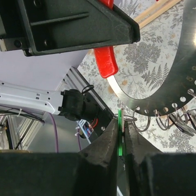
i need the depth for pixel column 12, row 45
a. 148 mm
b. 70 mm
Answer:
a
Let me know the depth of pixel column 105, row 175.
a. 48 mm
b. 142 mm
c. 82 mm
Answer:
a
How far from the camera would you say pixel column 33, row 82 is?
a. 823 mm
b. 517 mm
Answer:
a
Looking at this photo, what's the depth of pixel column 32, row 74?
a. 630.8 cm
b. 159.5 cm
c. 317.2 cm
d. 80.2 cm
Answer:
d
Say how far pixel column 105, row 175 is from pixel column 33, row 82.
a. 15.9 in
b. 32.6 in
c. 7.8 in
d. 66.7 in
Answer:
b
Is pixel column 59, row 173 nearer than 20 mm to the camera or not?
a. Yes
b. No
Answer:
b
